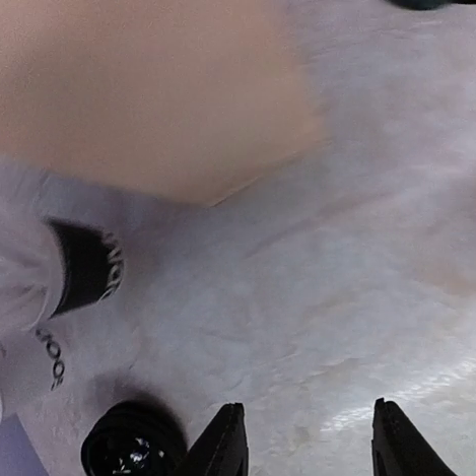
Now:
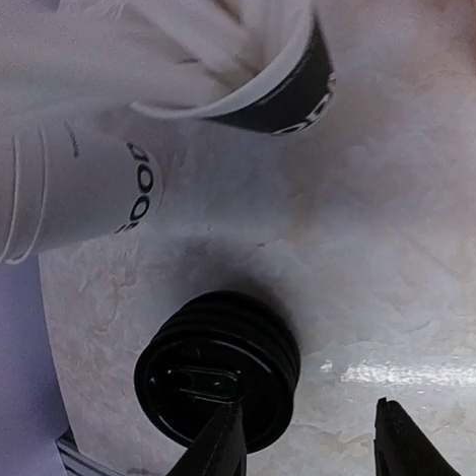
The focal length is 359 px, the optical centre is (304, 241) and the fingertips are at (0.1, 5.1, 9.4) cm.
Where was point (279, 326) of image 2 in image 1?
[158, 415]
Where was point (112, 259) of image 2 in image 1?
[63, 406]
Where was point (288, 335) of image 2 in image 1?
[166, 419]
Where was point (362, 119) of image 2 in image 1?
[147, 266]
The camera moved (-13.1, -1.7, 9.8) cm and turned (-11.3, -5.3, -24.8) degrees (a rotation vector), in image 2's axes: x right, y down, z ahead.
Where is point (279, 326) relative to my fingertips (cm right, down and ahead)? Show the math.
In image 1: (158, 415)
Lens distortion: too large to triangulate
Estimated depth ≈ 20.6 cm
Right of the camera = (x − centre x) × depth ÷ focal length = (279 − 304) × 20.6 ÷ 359 = -1.4 cm
Down from the camera = (y − centre y) × depth ÷ focal length = (326 − 241) × 20.6 ÷ 359 = 4.9 cm
Offset = (right, down, depth) − fingertips = (-1.4, 4.9, 20.6) − (0.1, 5.1, 9.4) = (-1.5, -0.2, 11.2) cm
Would closing now pinch that exact spot? no
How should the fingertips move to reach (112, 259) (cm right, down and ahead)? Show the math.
In image 1: (63, 406)
Lens distortion: too large to triangulate
Estimated depth ≈ 26.6 cm
Right of the camera ≈ -15.8 cm
Down from the camera ≈ 1.5 cm
Offset = (right, down, depth) − fingertips = (-15.8, 1.5, 26.6) − (0.1, 5.1, 9.4) = (-15.9, -3.6, 17.2) cm
Would closing now pinch that exact spot? no
